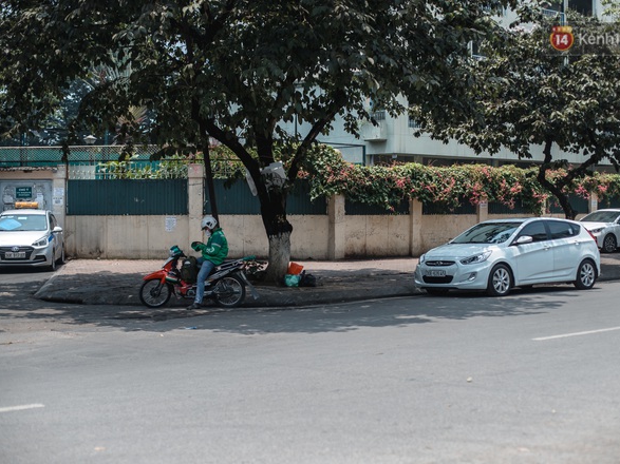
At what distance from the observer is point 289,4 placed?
1396cm

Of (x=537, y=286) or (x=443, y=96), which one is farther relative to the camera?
(x=537, y=286)

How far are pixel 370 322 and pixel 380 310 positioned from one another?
1687mm

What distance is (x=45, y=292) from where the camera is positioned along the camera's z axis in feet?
55.0

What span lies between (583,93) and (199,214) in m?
11.1

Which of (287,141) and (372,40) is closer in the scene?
(372,40)

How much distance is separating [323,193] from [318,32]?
10.4 meters

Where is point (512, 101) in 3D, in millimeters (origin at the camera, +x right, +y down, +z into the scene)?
(5226, -3362, 20654)

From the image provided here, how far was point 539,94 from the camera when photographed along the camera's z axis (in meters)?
20.7

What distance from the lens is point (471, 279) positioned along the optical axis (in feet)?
50.3

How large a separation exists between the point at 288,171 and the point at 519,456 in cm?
1276

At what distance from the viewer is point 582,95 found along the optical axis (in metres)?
20.6

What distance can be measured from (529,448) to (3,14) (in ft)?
45.8

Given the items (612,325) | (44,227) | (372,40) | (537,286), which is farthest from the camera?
(44,227)

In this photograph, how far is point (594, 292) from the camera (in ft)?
53.9

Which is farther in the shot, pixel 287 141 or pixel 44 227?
pixel 44 227

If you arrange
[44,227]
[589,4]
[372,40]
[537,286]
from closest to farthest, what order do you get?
1. [372,40]
2. [537,286]
3. [44,227]
4. [589,4]

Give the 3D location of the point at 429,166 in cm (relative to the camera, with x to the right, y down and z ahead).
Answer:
(390, -216, 2624)

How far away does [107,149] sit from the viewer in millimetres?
25219

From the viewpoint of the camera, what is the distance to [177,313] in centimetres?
1402

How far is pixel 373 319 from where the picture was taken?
12842 millimetres

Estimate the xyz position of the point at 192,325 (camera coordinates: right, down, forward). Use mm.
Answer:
(-1804, 1439, 12427)

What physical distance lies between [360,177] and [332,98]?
7.82m
